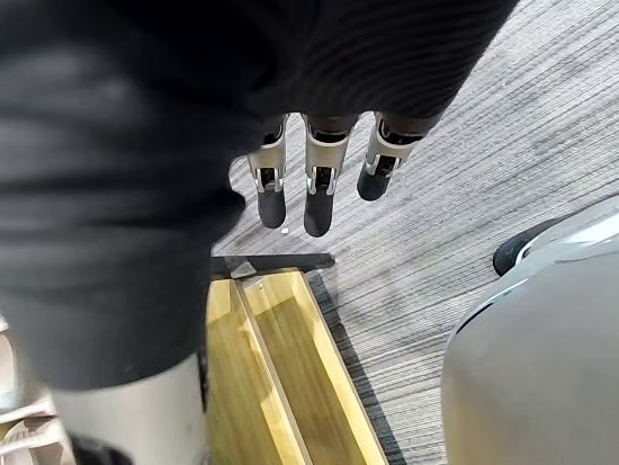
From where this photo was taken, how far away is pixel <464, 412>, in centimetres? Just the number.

14.3

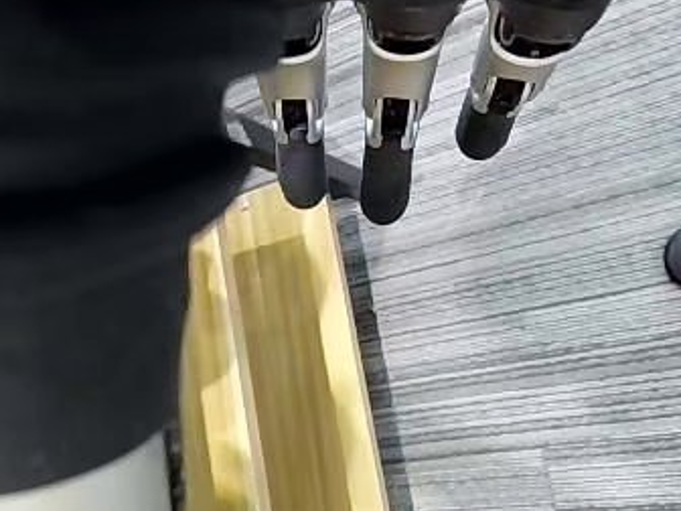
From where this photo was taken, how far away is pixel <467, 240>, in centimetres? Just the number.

58.8

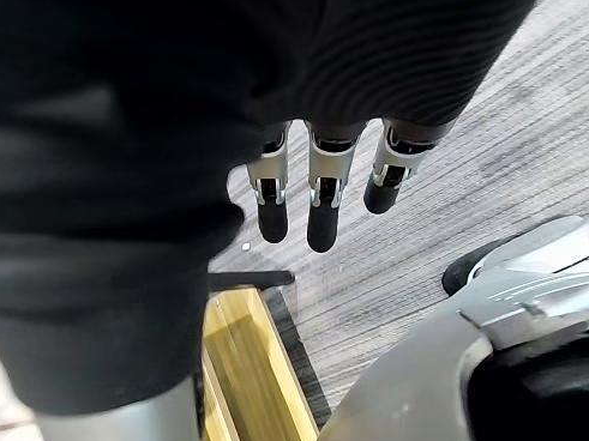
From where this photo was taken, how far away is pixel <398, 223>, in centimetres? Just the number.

57.8

